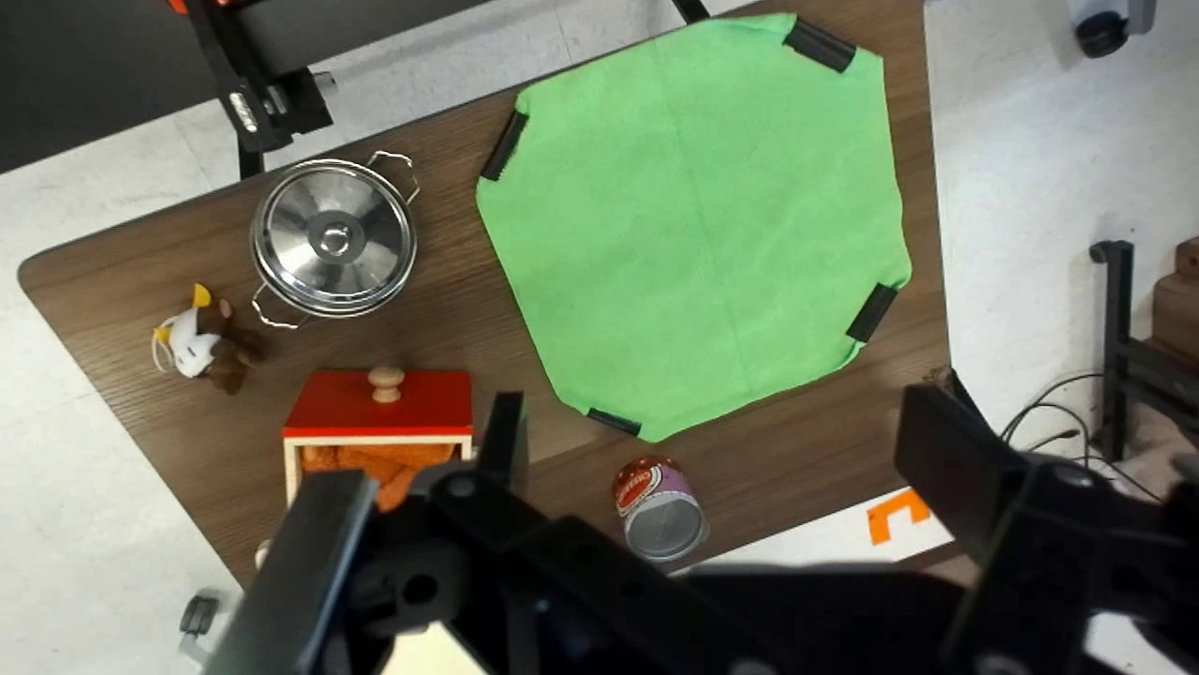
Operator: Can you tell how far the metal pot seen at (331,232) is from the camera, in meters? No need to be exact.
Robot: 0.44 meters
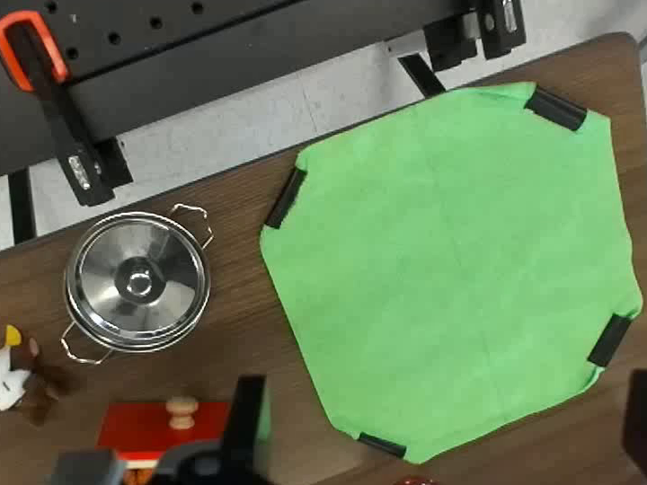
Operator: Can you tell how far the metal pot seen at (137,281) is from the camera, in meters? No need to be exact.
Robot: 0.47 meters
